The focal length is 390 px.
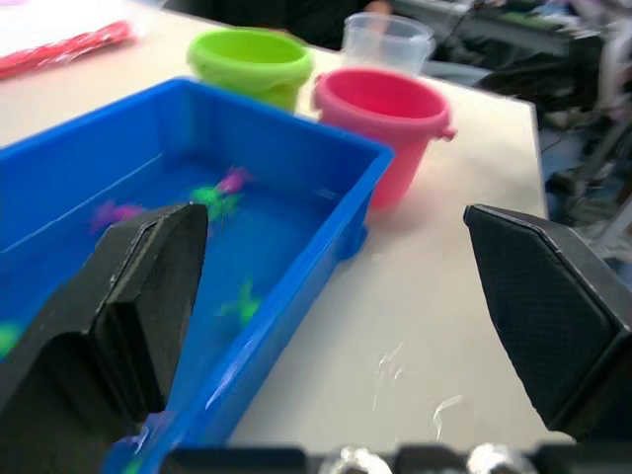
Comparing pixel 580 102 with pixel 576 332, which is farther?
pixel 580 102

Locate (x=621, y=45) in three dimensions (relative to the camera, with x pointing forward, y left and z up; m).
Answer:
(0.315, -0.255, 0.158)

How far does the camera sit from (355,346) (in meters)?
0.236

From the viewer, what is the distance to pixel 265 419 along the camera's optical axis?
7.68 inches

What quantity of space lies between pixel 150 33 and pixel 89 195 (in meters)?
0.481

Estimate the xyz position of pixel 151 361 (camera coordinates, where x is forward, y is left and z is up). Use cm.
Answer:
(6.3, 2.7, -2.1)

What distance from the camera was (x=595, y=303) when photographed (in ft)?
0.190

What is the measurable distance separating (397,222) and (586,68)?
21.7cm

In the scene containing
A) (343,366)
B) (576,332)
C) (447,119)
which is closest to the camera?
(576,332)

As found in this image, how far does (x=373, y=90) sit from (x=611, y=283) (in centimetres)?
32.7

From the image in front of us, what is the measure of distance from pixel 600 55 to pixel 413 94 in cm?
16.1

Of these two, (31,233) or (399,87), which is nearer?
(31,233)

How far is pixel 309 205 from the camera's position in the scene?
1.016ft

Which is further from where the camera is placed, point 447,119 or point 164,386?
point 447,119

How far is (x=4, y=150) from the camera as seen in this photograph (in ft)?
0.702

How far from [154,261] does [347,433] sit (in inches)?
6.72

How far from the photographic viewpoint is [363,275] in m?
0.283

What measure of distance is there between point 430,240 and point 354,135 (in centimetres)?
11.3

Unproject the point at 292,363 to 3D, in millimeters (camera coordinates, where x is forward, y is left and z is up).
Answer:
(220, 13, -73)

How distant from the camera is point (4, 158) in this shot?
0.693ft

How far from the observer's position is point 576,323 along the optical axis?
0.061 m

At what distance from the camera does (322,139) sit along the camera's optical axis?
282mm

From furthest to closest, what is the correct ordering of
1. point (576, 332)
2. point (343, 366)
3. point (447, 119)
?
point (447, 119), point (343, 366), point (576, 332)
